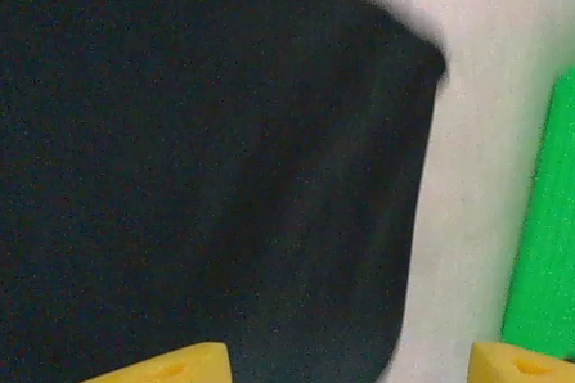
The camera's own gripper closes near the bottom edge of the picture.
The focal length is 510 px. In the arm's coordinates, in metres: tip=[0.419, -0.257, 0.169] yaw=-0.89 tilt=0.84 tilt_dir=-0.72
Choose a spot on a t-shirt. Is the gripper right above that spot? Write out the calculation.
T-shirt: at (160, 126)
Where the gripper would land: (61, 193)
Offset right in the image: about 0.040 m
Offset up in the image: about 0.018 m
Image right, in the arm's axes = (cos(yaw), sin(yaw)) = (cos(-0.89), sin(-0.89)) = (0.629, -0.777)
Image up, in the arm's axes = (-sin(yaw), cos(yaw)) = (0.777, 0.629)
Move = offset right * image right + offset up * image up = 0.040 * (0.629, -0.777) + 0.018 * (0.777, 0.629) = (0.039, -0.020) m
New position = tip + move = (0.419, -0.257) + (0.039, -0.020) = (0.458, -0.277) m
Distance to move = sqrt(0.039^2 + (-0.020)^2) = 0.044 m
Lined up (within 0.02 m)? 0.044 >= 0.02, so no
